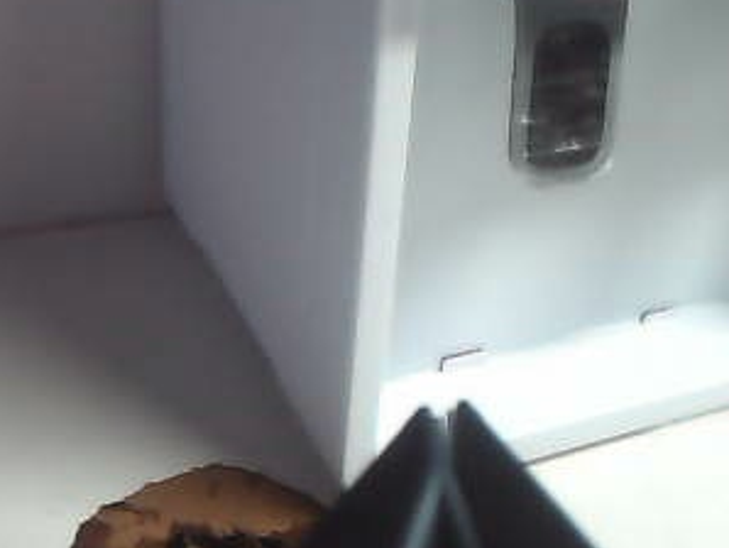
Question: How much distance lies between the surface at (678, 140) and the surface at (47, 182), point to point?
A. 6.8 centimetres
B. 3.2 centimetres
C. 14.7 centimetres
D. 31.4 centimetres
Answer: D.

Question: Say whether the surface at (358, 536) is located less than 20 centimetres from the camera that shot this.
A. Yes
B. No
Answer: A.

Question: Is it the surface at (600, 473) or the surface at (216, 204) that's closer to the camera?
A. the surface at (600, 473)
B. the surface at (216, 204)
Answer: A.

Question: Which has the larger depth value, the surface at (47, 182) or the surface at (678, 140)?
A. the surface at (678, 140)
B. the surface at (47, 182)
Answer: B.

